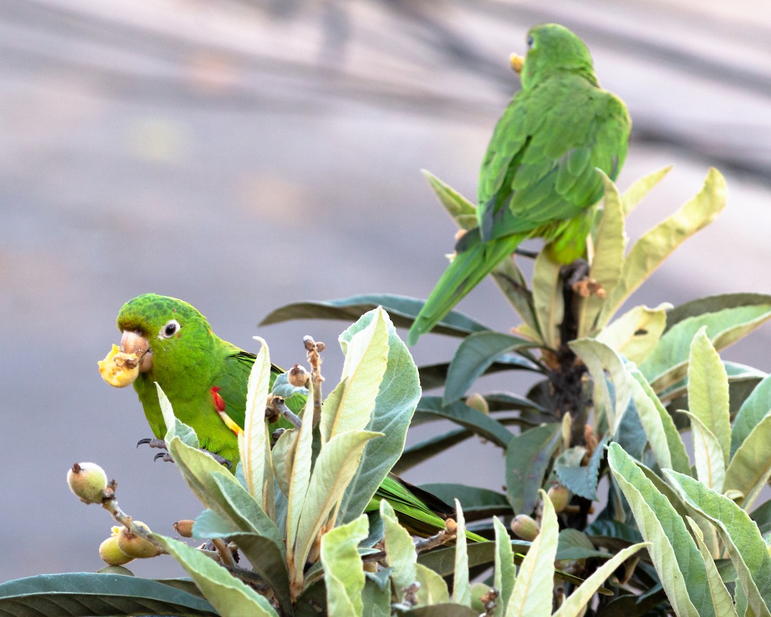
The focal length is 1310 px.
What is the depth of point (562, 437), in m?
0.865
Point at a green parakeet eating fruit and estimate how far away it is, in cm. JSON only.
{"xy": [220, 393], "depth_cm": 88.1}
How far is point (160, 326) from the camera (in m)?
0.817
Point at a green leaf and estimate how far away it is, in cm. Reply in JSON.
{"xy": [369, 303], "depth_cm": 92.3}
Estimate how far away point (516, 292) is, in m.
0.976
